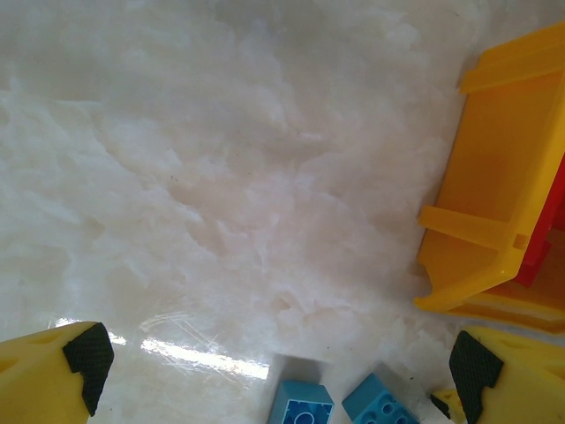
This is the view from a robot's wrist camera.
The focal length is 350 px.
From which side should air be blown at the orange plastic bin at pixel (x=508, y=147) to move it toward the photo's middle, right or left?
Right.
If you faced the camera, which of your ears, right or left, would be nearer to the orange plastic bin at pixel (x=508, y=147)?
Left.
